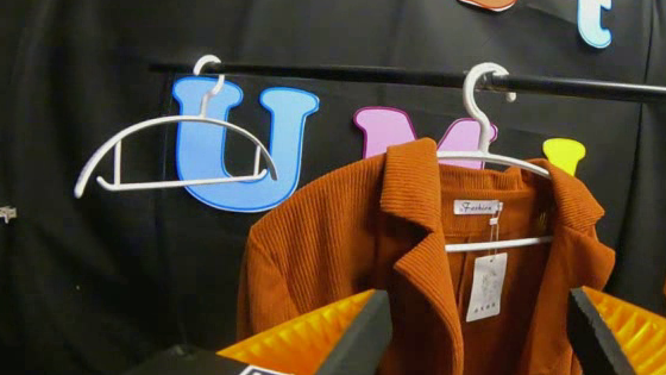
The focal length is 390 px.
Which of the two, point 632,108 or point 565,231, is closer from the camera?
point 565,231

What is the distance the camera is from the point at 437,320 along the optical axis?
252 mm

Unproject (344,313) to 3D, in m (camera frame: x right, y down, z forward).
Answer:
(0.001, 0.054, 0.139)

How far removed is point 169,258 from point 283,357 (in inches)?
31.21

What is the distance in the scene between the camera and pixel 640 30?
792 mm

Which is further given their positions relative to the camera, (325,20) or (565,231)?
(325,20)

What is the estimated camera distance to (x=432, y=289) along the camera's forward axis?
24.1 centimetres

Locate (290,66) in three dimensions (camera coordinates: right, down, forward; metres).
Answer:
(-0.054, -0.150, 0.414)

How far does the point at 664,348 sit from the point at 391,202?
0.678 ft

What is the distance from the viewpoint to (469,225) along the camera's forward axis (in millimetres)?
345

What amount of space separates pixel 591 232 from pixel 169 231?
782 mm

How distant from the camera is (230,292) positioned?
81.2cm

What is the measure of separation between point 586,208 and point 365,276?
0.221 metres

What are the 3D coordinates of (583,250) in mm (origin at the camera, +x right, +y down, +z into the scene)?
(219, 76, 289)

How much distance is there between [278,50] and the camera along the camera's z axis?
0.782 m

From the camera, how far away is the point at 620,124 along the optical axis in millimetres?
843

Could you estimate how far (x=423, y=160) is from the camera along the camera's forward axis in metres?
0.286

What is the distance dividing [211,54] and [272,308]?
0.681 meters

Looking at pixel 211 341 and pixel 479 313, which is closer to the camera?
pixel 479 313

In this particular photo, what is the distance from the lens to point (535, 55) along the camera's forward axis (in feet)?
2.664

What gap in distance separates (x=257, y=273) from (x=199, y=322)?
0.679 meters
